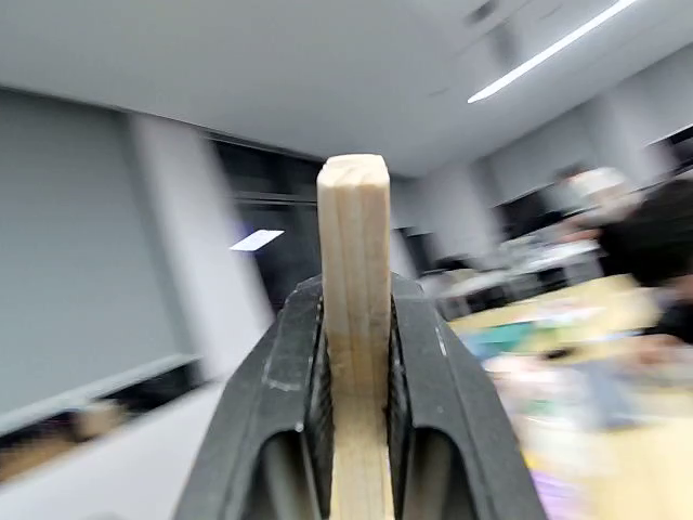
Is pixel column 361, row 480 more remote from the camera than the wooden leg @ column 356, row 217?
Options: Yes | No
Yes
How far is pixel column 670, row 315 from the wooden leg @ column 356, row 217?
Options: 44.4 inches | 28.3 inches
44.4 inches
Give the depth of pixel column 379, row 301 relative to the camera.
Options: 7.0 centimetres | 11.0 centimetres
7.0 centimetres
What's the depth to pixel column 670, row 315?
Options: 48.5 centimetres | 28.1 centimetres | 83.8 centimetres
83.8 centimetres
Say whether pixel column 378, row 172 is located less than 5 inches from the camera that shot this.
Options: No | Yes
Yes
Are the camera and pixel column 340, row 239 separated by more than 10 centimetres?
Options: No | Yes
No
